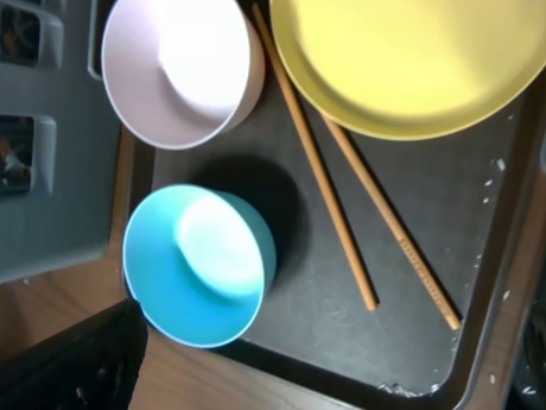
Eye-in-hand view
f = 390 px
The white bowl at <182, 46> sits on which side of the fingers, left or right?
Going by the photo, left.

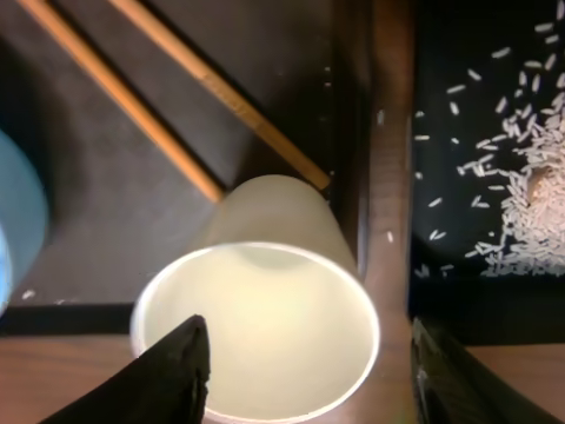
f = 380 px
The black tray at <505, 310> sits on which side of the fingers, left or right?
Going by the photo, right.

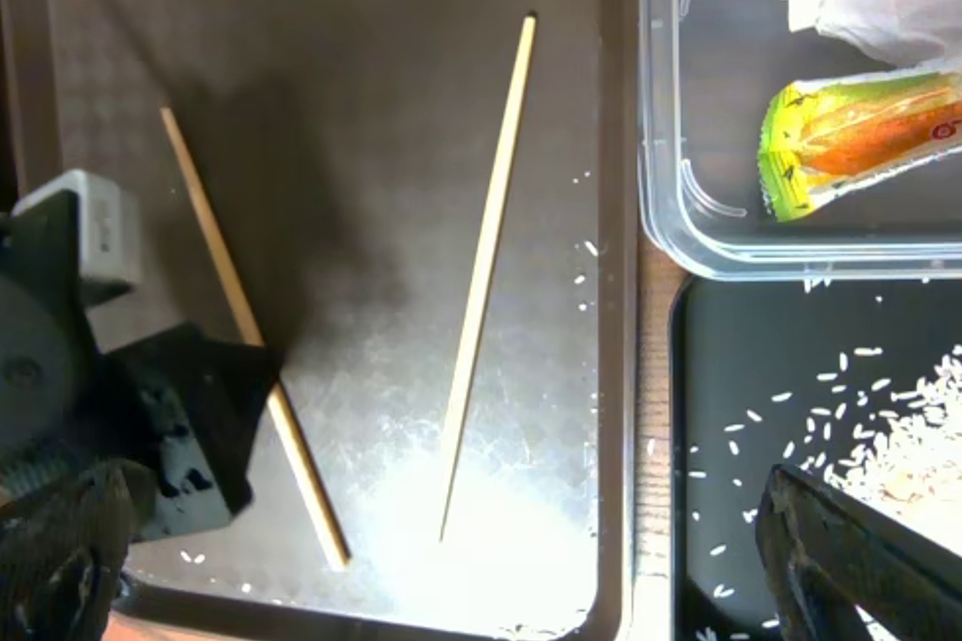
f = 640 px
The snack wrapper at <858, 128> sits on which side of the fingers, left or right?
Going by the photo, right.

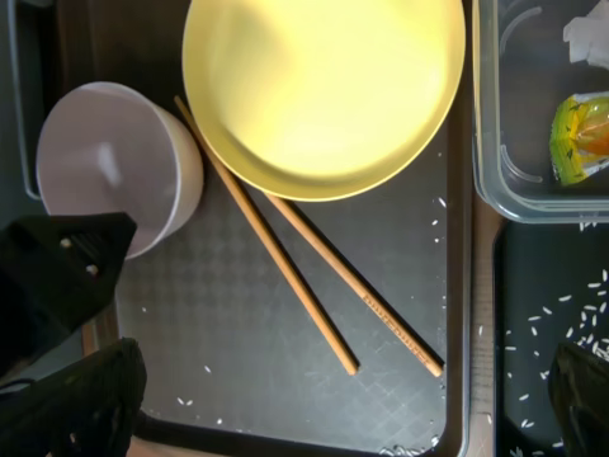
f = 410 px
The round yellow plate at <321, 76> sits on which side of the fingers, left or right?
Going by the photo, left.

